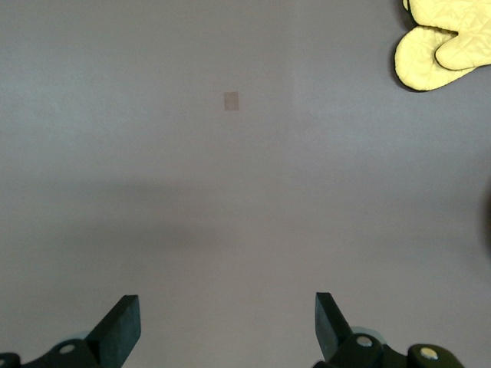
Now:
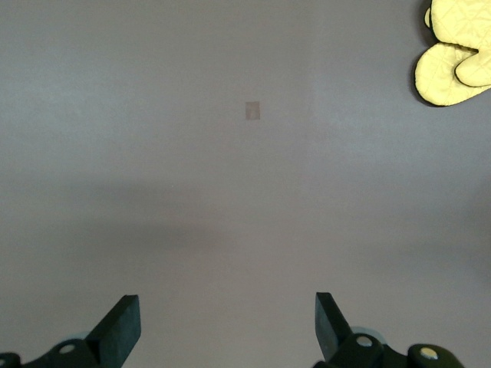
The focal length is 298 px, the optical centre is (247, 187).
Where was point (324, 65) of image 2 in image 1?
[302, 53]
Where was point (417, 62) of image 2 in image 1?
[397, 46]
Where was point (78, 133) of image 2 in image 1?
[58, 129]
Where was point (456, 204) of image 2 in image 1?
[440, 190]
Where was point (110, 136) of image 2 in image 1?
[89, 131]
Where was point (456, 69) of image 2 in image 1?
[435, 52]
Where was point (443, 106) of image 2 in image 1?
[424, 91]
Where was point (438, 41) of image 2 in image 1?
[417, 25]
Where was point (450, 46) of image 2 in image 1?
[430, 29]
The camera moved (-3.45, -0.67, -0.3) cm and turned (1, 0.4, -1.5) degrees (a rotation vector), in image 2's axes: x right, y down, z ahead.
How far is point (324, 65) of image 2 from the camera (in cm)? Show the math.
In image 1: (302, 53)
Lens distortion: small
Corrected for the turn = (302, 53) rotated by (-1, -0.4, 1.5) degrees = (303, 61)
Disparity in x = 303 − 324 = -21 px
Pixels from centre = 303 − 247 = 56 px
Depth = (focal length × move right − pixels from centre × move ahead) ÷ disparity = (298 × (-3.45) − 56 × (-0.3)) ÷ (-21) = (-1028.1 − (-16.8)) ÷ (-21) = -1011.3 ÷ (-21) = 48.2 cm
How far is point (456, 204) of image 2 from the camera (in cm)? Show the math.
In image 1: (440, 190)
Lens distortion: small
Corrected for the turn = (440, 190) rotated by (-1, -0.4, 1.5) degrees = (437, 200)
Disparity in x = 437 − 456 = -19 px
Pixels from centre = 437 − 247 = 190 px
Depth = (focal length × move right − pixels from centre × move ahead) ÷ disparity = (298 × (-3.45) − 190 × (-0.3)) ÷ (-19) = (-1028.1 − (-57)) ÷ (-19) = -971.1 ÷ (-19) = 51.1 cm
